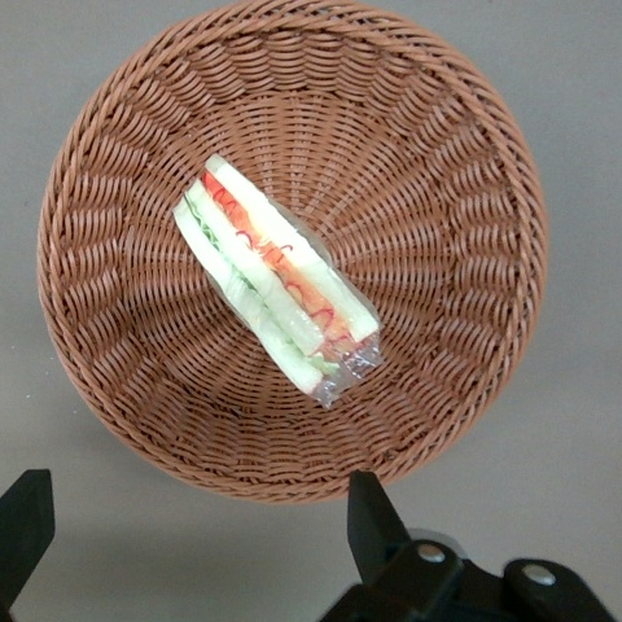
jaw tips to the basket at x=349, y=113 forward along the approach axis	16.7 centimetres
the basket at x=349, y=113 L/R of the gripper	right
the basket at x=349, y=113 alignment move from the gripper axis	right 7.8 centimetres, up 15.1 centimetres
